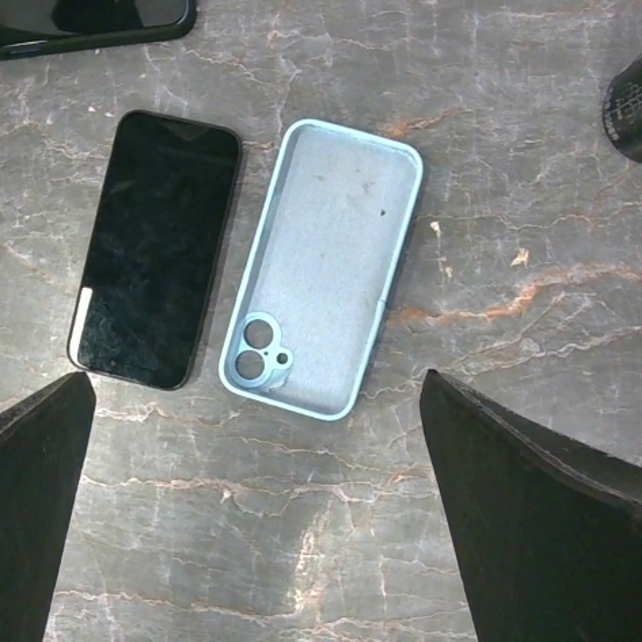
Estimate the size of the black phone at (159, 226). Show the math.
Real size ≈ 14.6 cm
Opposite edges: (124, 379), (184, 120)
Size in pixels = √((184 - 124)² + (379 - 120)²) = 266 px
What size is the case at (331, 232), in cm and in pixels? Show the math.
Real size ≈ 15.4 cm
Opposite edges: (281, 406), (360, 132)
Size in pixels = √((360 - 281)² + (406 - 132)²) = 285 px
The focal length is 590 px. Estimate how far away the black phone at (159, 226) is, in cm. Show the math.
Distance from the camera = focal length · real size / size in pixels = 590 · 14.6 / 266 = 32.4 cm
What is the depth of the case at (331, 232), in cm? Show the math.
Distance from the camera = focal length · real size / size in pixels = 590 · 15.4 / 285 = 31.9 cm
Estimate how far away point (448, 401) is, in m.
0.13
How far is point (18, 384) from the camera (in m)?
0.34
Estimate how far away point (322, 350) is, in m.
0.32
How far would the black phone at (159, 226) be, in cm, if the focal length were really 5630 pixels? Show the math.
Distance from the camera = focal length · real size / size in pixels = 5630 · 14.6 / 266 = 309.0 cm
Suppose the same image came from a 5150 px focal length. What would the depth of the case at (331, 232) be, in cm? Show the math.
Distance from the camera = focal length · real size / size in pixels = 5150 · 15.4 / 285 = 278.3 cm
